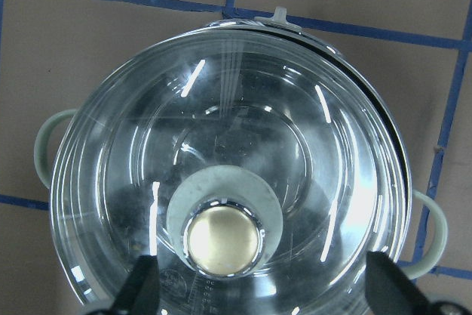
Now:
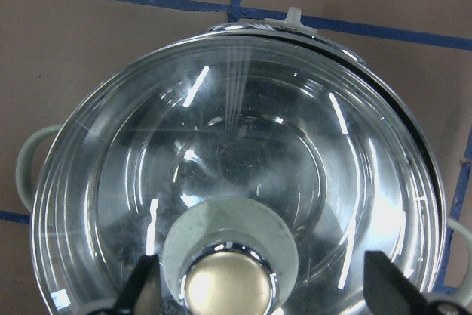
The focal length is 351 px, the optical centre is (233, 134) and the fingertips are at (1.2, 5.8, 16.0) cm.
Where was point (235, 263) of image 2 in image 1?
[229, 216]
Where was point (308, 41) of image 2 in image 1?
[293, 36]
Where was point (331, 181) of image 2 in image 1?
[316, 165]
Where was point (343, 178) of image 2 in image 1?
[327, 162]
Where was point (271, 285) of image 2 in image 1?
[258, 236]
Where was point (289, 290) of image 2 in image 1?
[274, 247]
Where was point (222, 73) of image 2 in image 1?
[218, 65]
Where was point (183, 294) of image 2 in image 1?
[185, 245]
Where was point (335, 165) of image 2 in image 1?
[320, 150]
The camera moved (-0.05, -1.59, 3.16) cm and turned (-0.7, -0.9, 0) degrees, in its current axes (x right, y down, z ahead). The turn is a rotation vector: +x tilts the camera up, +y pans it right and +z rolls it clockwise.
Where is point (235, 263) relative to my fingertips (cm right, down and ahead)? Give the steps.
In image 1: (229, 216)
Lens distortion: small
Corrected for the turn = (229, 216) rotated by (0.7, 0.9, 0) degrees = (235, 211)
Shift in y = 211 - 263 = -52 px
Pixels from centre = 211 - 134 = 77 px
Depth = (focal length * move down - pixels from centre * move ahead) / shift = (351 * (-1.59) - 77 * 3.16) / (-52) = (-558.09 - 243.32) / (-52) = -801.41 / (-52) = 15.4 cm
Right of the camera = (x - centre x) * depth / focal length = (235 - 233) * 15.4 / 351 = 0.1 cm
Down from the camera = (y - centre y) * depth / focal length = (263 - 134) * 15.4 / 351 = 5.7 cm
Offset = (right, down, depth) - fingertips = (0.1, 5.7, 15.4) - (1.2, 5.8, 16.0) = (-1.1, -0.1, -0.6) cm
Would closing now pinch that exact spot? yes
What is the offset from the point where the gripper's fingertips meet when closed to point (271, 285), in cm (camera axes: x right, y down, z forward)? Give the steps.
In image 1: (258, 236)
Lens distortion: small
Corrected for the turn = (258, 236) rotated by (0.7, 0.9, 0) degrees = (263, 231)
Shift in y = 231 - 285 = -54 px
Pixels from centre = 231 - 134 = 97 px
Depth = (focal length * move down - pixels from centre * move ahead) / shift = (351 * (-1.59) - 97 * 3.16) / (-54) = (-558.09 - 306.52) / (-54) = -864.61 / (-54) = 16.0 cm
Right of the camera = (x - centre x) * depth / focal length = (271 - 233) * 16.0 / 351 = 1.7 cm
Down from the camera = (y - centre y) * depth / focal length = (285 - 134) * 16.0 / 351 = 6.9 cm
Offset = (right, down, depth) - fingertips = (1.7, 6.9, 16.0) - (1.2, 5.8, 16.0) = (0.5, 1.1, 0.0) cm
Would closing now pinch that exact spot? maybe
